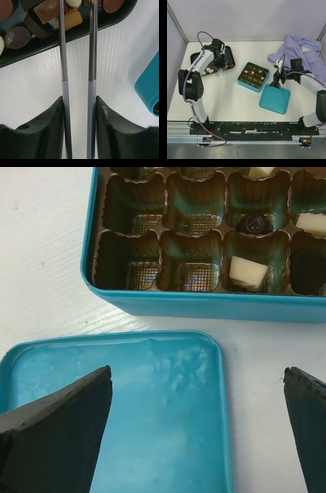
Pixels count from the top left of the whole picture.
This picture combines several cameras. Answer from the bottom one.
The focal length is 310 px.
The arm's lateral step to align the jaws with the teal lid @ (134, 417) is 4.9 cm to the left.
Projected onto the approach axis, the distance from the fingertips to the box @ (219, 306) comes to 6.1 cm.
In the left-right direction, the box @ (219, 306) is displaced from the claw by 1.4 cm to the right.
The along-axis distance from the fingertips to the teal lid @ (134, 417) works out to 2.2 cm.
